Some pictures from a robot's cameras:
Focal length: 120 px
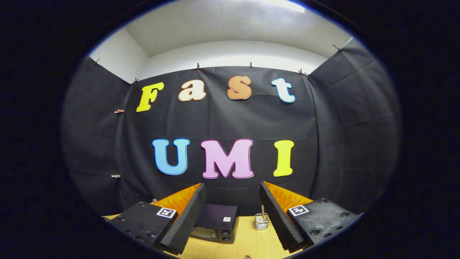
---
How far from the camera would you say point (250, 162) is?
around 31.1 inches
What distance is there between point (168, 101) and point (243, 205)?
around 44.5 inches
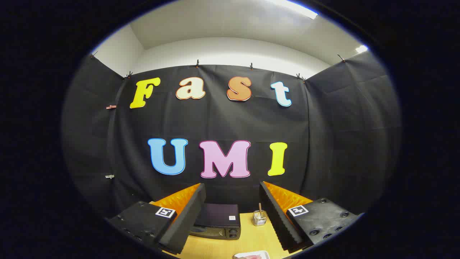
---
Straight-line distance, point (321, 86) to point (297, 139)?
around 27.1 inches
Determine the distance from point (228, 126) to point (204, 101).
around 11.4 inches
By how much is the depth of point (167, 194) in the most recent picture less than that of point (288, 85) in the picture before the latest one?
7.4 inches
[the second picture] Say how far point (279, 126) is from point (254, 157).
around 14.2 inches
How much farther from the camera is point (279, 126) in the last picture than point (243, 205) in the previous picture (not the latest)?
7.3 inches
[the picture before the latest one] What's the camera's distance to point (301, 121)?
around 33.5 inches
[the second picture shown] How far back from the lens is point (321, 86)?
around 32.6 inches
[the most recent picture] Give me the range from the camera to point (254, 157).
around 33.4 inches
